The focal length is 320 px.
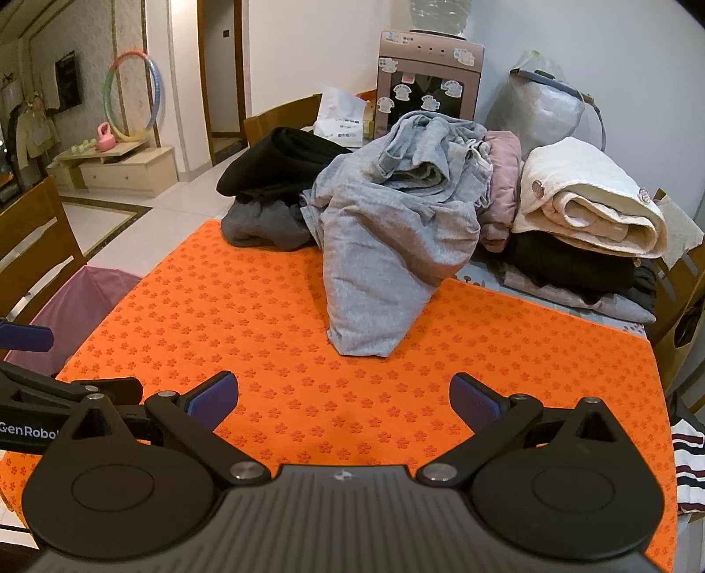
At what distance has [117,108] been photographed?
7.081ft

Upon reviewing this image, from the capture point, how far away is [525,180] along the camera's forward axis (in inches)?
15.10

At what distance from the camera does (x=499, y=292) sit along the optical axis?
1.400 ft

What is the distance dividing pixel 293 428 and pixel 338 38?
113.5 cm

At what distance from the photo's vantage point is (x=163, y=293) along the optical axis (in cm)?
40.5

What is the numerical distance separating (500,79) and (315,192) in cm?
78.6

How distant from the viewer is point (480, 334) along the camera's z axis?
0.372 metres

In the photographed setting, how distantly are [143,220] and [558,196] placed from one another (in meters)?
2.484

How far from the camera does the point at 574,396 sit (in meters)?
0.302

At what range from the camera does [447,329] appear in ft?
1.238

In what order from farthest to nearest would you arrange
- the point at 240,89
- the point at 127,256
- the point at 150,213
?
the point at 240,89 → the point at 150,213 → the point at 127,256

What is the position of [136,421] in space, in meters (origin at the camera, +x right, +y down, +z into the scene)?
(-0.057, 0.034, 0.072)

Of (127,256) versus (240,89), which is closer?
(127,256)

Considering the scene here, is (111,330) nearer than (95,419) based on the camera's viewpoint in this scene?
No

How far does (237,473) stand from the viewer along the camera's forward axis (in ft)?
0.176

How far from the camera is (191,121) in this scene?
2.268 meters

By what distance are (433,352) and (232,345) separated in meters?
0.225

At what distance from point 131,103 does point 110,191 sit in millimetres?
850

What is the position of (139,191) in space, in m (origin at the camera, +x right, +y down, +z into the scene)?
(-1.742, -0.888, 2.298)

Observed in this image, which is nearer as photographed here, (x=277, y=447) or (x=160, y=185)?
(x=277, y=447)

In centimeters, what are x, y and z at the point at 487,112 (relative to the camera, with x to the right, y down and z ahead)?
(44.9, -57.4, 83.6)

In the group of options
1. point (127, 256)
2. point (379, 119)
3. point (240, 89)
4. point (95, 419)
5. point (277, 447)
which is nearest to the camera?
point (95, 419)

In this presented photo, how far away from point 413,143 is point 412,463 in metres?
0.349
